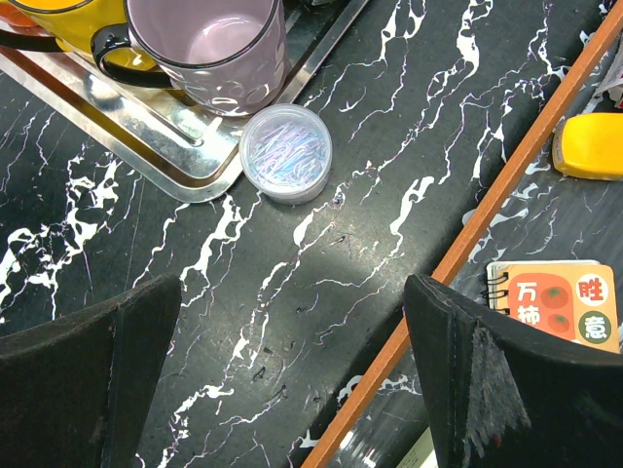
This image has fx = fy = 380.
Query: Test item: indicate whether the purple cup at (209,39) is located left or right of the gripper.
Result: The answer is left.
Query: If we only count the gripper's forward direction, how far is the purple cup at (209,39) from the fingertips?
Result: Estimated 22.1cm.
